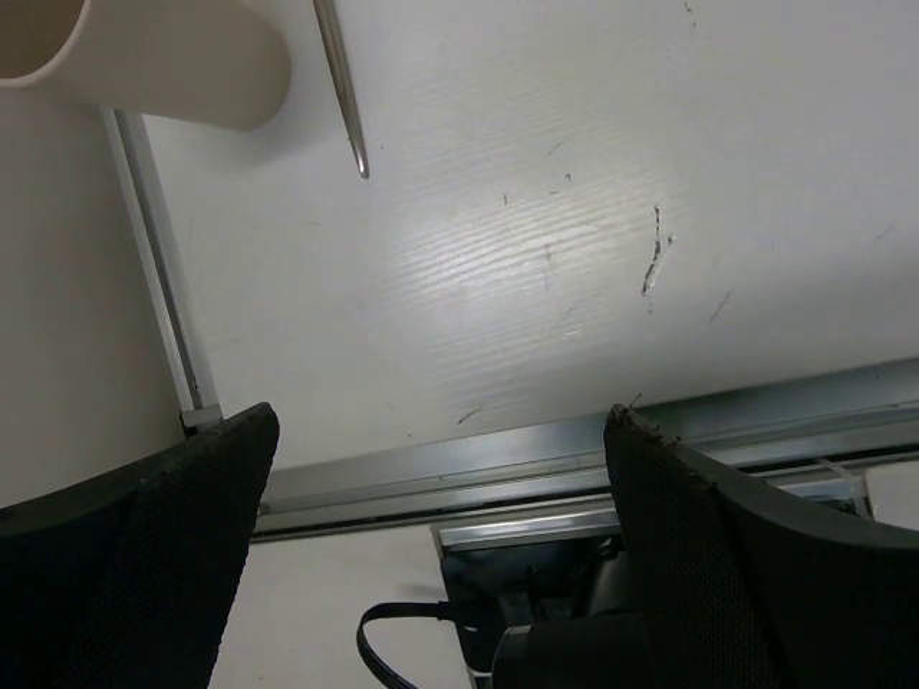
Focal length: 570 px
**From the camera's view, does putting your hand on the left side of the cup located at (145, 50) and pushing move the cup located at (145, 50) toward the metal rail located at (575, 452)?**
yes

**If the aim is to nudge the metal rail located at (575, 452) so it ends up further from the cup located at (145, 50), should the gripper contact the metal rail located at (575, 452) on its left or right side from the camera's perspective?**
left

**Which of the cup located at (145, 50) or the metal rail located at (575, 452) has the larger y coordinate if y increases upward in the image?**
the cup

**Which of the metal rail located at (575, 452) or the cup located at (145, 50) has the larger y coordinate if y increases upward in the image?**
the cup

